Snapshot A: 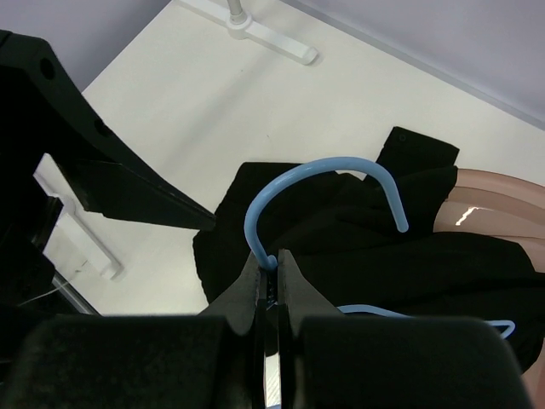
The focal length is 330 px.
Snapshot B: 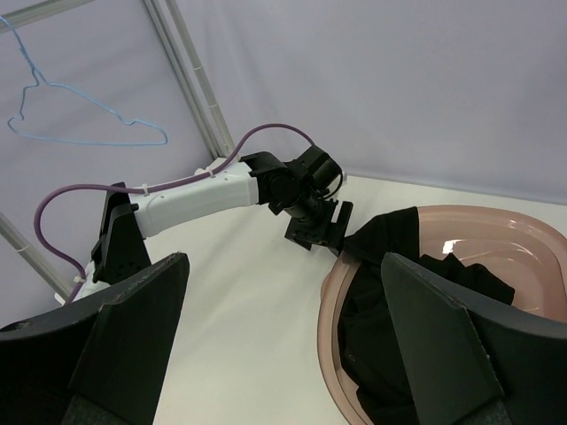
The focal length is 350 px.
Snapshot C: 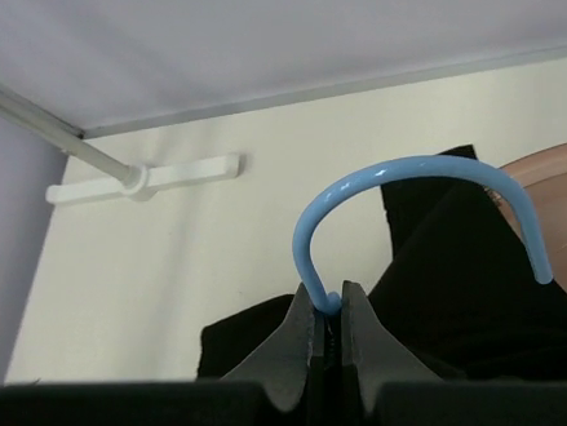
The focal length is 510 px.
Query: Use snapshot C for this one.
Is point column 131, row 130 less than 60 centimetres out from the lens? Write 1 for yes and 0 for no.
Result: 0
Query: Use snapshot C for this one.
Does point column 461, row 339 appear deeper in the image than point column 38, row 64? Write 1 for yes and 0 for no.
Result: 0
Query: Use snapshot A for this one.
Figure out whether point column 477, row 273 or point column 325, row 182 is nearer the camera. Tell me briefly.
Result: Point column 477, row 273, I think.
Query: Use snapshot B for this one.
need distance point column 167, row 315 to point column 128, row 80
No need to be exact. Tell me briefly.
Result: That's roughly 94 centimetres.
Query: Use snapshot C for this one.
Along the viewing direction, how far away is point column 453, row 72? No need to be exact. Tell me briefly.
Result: Roughly 62 centimetres from the viewpoint.
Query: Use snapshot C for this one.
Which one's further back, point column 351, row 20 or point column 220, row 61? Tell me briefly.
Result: Point column 220, row 61 is more distant.
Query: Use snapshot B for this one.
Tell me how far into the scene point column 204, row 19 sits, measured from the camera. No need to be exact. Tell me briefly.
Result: Roughly 85 centimetres.
